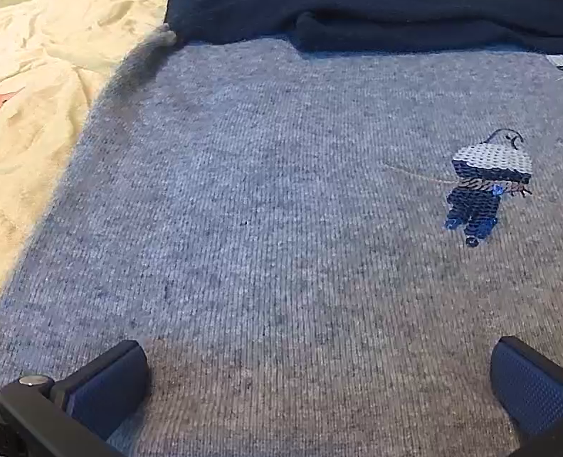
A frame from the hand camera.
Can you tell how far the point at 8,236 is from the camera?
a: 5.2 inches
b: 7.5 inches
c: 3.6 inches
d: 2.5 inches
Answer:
b
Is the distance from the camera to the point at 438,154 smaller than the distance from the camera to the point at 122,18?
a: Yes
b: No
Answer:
a
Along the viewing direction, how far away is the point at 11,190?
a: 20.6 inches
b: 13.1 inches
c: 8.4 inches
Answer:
c
